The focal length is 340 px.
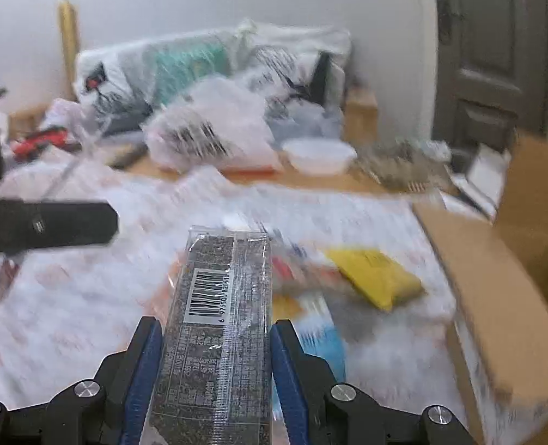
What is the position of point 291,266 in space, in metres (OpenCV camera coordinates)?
(0.014, 0.035, 0.268)

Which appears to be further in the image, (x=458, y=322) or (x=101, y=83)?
(x=101, y=83)

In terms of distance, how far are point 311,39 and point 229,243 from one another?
1.68m

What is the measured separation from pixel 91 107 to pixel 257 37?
1.09 metres

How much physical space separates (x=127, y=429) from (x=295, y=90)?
163.3cm

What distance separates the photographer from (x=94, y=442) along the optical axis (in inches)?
2.11

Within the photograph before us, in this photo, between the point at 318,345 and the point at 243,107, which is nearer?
the point at 318,345

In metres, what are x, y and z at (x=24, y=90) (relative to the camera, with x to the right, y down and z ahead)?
(-1.557, -0.908, 1.608)

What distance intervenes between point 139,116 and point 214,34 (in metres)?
0.62

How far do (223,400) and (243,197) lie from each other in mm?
407

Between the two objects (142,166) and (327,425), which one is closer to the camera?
(327,425)

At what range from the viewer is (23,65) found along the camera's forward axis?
1543mm

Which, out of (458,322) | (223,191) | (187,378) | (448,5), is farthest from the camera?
(448,5)

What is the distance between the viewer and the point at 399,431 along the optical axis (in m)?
0.07

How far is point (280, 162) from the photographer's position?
64.0 cm

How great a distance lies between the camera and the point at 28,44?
5.033 feet

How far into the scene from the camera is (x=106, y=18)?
1758mm

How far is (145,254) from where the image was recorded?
36.5cm

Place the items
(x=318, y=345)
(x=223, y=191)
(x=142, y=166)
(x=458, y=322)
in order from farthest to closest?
1. (x=142, y=166)
2. (x=223, y=191)
3. (x=458, y=322)
4. (x=318, y=345)

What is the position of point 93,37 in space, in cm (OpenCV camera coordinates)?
(-118.1, -133.5, 184.1)

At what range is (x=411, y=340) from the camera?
0.870 feet

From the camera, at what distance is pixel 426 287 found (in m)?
0.33

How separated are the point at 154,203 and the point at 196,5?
1780 mm
